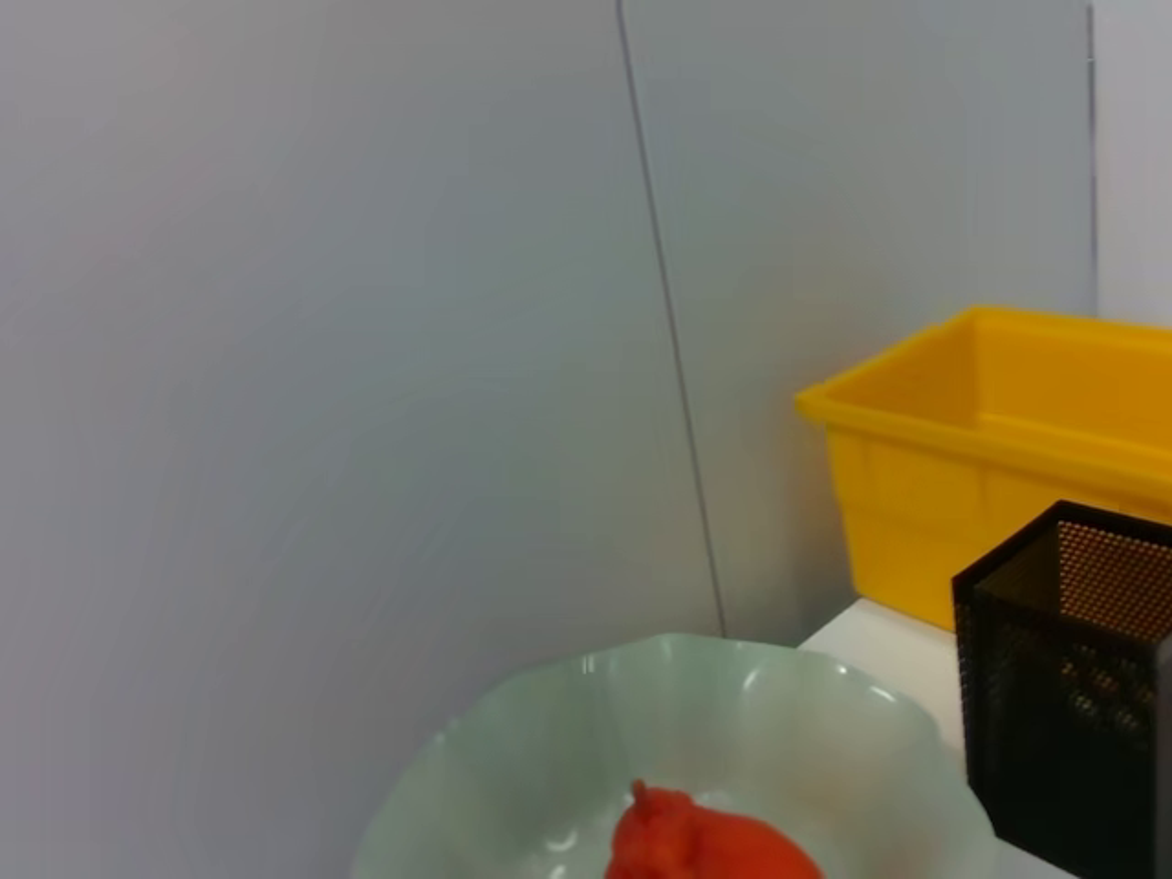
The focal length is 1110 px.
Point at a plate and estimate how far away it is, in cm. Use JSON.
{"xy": [550, 753], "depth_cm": 46.2}
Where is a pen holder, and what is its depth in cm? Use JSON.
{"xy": [1072, 678], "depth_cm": 36.4}
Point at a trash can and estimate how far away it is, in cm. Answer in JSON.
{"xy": [989, 442], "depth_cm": 46.0}
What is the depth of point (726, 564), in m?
0.57
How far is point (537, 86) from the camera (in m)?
0.44
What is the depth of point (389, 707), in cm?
44.1
